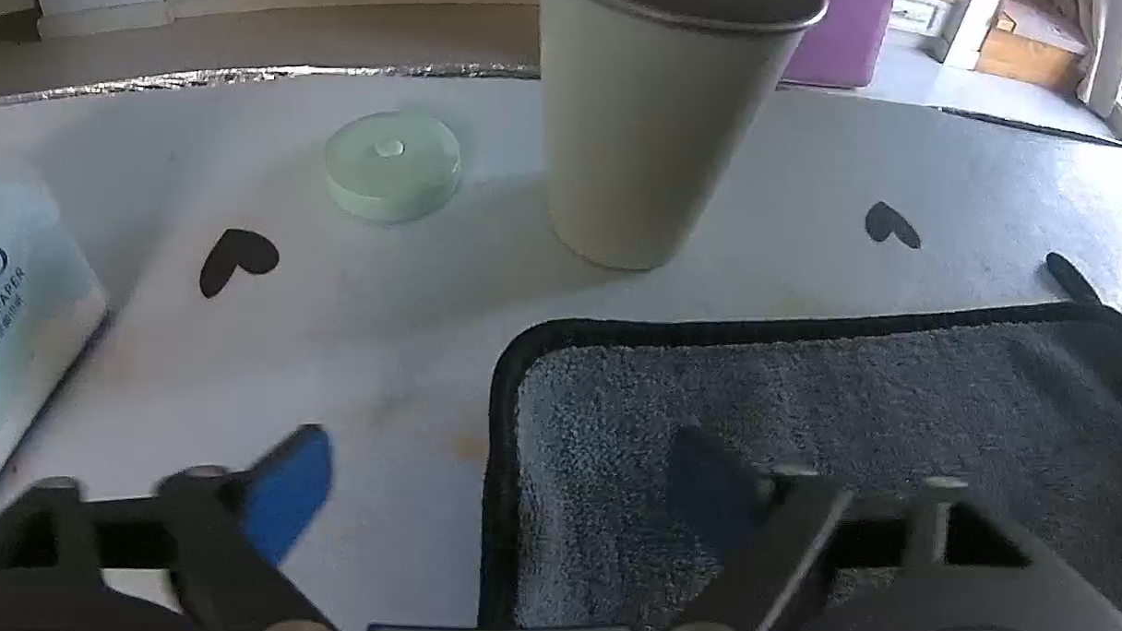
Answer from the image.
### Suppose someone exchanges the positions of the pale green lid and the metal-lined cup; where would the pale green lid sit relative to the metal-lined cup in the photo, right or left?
right

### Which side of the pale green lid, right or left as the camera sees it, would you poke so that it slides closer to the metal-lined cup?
left

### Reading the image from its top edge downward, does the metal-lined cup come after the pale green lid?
no

